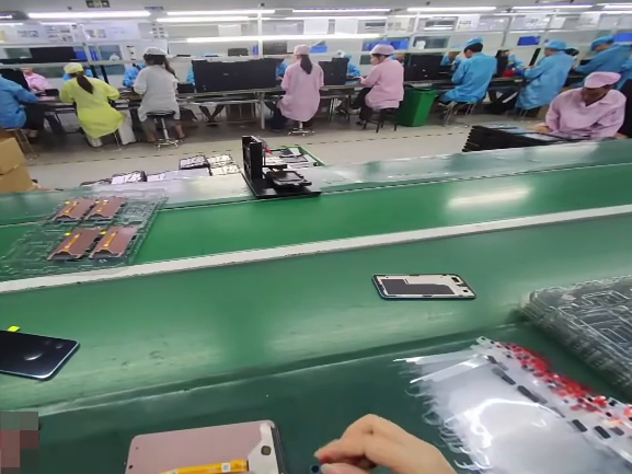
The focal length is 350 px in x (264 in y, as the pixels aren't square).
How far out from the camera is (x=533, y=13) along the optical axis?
483.9cm

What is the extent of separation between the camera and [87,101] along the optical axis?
3.22 m

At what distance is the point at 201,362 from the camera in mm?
479

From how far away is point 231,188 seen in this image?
42.62 inches

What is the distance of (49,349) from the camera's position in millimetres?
466

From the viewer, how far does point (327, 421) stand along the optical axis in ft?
1.40

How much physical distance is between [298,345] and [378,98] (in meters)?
4.93

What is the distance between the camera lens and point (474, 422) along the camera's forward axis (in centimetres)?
44.9

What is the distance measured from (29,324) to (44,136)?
520.3cm

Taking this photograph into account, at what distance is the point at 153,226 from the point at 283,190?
417 mm

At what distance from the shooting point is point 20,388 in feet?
1.35

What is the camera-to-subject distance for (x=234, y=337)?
0.53 metres

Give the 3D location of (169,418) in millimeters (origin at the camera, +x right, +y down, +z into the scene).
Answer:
(-174, 287, 397)

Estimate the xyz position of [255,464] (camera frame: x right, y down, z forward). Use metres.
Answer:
(-0.065, 0.311, 0.365)

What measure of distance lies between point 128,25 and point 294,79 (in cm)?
188.2

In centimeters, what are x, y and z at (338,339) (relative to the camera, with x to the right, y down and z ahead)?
(2.9, 20.6, 55.0)
